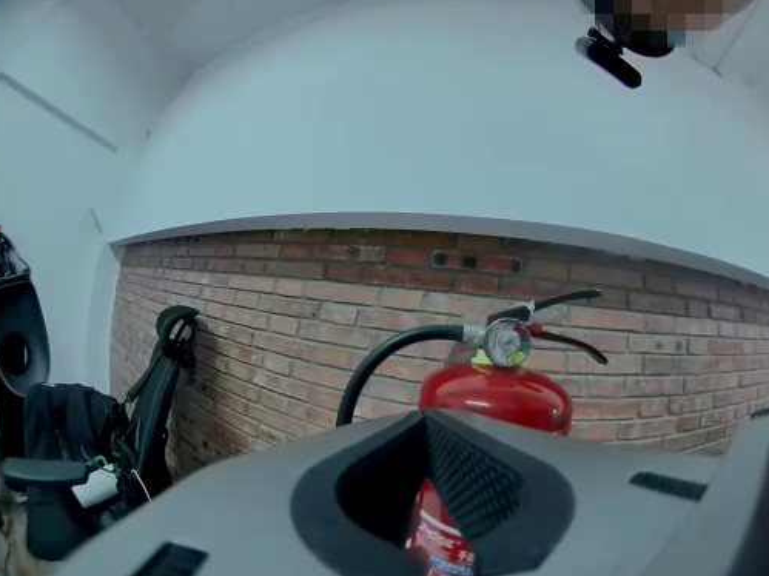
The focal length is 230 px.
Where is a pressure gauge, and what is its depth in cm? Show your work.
Position in the image: (507, 344)
Opposite edges: (507, 319), (507, 367)
Size in pixels = 367 − 319 = 48 px
Physical size ≈ 3.6 cm
Depth = focal length × physical size / size in pixels = 230 × 3.6 / 48 = 17.2 cm
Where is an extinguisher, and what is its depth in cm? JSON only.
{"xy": [483, 378], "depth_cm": 16.3}
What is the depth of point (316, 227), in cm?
61.0
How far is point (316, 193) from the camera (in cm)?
52.7
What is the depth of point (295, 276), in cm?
66.1
